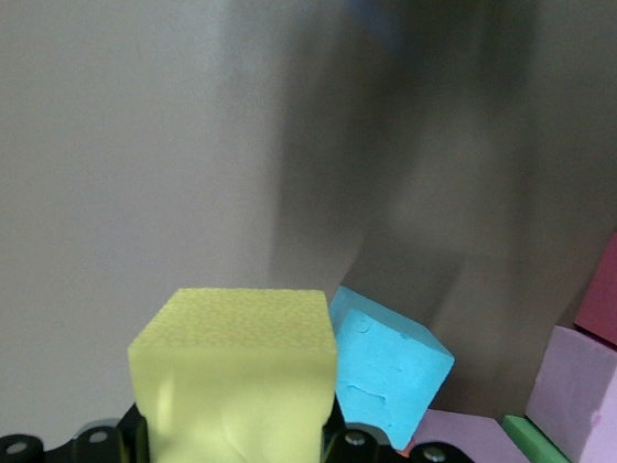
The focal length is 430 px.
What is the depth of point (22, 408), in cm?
31.2
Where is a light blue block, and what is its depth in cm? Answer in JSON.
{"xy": [392, 363], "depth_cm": 21.8}
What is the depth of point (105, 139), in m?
0.279
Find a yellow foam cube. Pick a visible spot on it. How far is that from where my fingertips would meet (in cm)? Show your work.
Where the fingertips would meet: pixel (241, 413), depth ~ 16.4 cm
Yellow foam cube: pixel (234, 365), depth ~ 11.9 cm
Forward = object depth - fingertip depth = 11.9 - 16.4 = -4.5 cm
Right of the fingertips ~ 0.1 cm
Down from the fingertips ~ -3.0 cm
Total distance = sqrt(forward**2 + right**2 + down**2) = sqrt((-4.5)**2 + 0.1**2 + (-3.0)**2) = 5.4 cm
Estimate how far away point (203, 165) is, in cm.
27.4
